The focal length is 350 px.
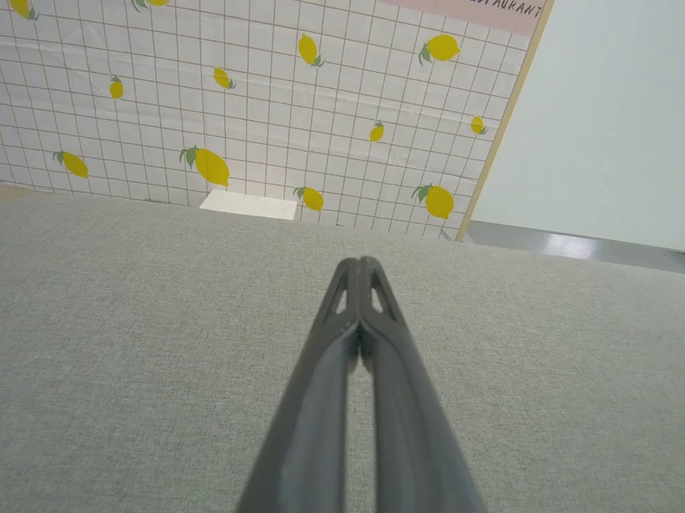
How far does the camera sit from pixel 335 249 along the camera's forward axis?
36.0cm

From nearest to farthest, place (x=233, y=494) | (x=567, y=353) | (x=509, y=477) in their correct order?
(x=233, y=494)
(x=509, y=477)
(x=567, y=353)

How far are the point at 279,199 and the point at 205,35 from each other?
0.395 m

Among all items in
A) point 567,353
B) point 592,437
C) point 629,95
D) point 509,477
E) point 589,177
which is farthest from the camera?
point 589,177

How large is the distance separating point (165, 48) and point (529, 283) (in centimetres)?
81.3

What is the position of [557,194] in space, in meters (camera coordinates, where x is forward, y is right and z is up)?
(1.086, 0.689, 0.199)

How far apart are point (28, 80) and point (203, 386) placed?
3.085 ft

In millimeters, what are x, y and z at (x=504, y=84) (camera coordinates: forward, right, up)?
(755, 366, 389)

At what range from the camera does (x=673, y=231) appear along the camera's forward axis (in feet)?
3.847

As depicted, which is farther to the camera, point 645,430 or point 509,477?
point 645,430

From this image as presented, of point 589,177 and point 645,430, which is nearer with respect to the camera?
point 645,430

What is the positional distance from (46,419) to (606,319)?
44.1 cm

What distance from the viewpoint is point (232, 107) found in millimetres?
777

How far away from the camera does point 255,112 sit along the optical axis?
0.785m

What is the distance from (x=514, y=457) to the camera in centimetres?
20.1

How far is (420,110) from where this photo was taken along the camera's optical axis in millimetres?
784

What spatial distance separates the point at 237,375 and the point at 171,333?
59 millimetres

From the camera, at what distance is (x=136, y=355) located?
21.9cm

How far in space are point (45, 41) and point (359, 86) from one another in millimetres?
675

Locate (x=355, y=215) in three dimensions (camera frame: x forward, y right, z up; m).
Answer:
(0.941, 0.036, 0.114)

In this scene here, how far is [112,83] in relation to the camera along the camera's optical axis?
74.3 cm

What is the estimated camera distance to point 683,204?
43.76 inches
